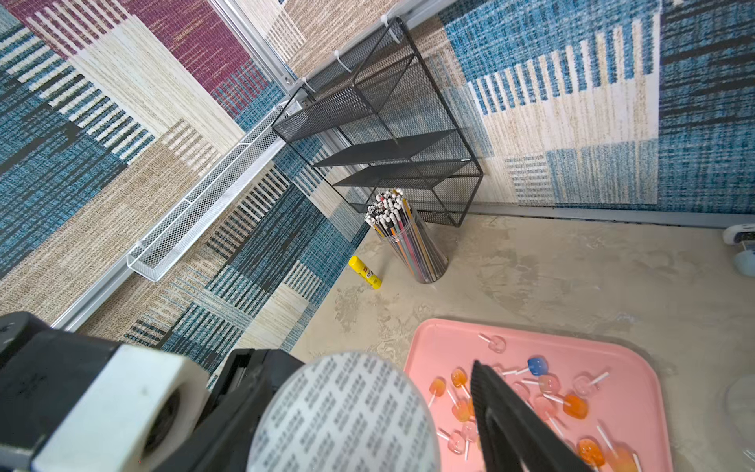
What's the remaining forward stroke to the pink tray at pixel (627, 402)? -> 12.2 centimeters
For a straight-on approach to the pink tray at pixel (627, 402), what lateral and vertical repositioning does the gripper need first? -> 27.7 centimeters to the right and 19.5 centimeters down
